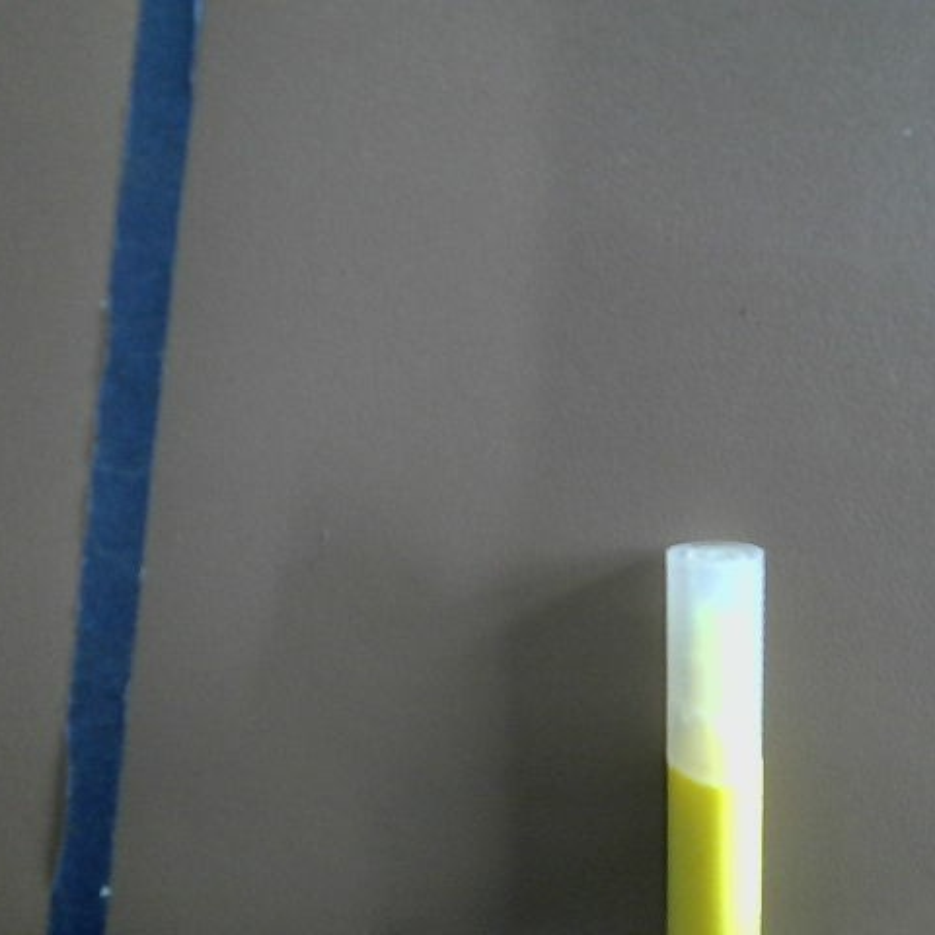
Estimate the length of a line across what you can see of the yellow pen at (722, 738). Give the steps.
Physical size ≈ 1.5 cm
Edge pixels: (667, 738), (760, 738)
Size in pixels = 760 - 667 = 93 px
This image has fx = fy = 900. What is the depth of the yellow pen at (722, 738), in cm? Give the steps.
Depth = focal length * physical size / size in pixels = 900 * 1.5 / 93 = 14.5 cm
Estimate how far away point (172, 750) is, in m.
0.153
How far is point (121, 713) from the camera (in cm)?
15.2
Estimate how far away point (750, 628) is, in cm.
14.5
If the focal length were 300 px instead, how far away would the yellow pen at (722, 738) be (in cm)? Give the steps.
Depth = focal length * physical size / size in pixels = 300 * 1.5 / 93 = 4.8 cm
